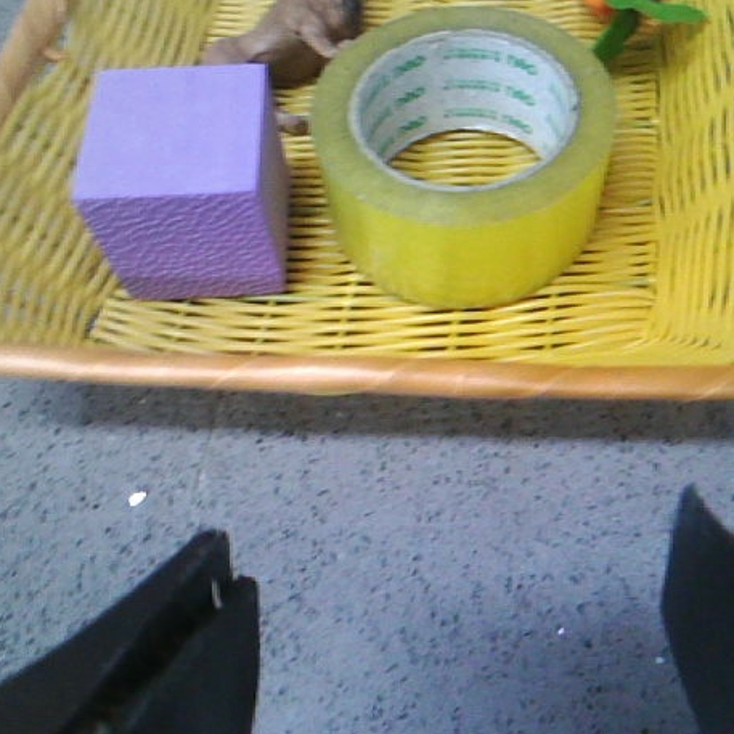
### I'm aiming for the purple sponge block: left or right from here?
left

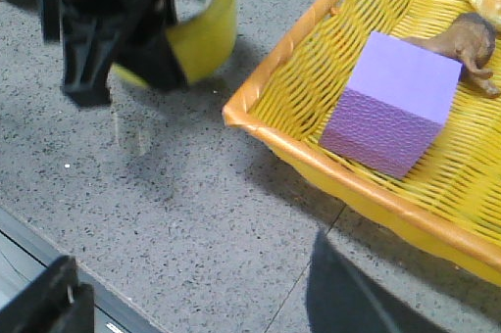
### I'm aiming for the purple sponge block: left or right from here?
right

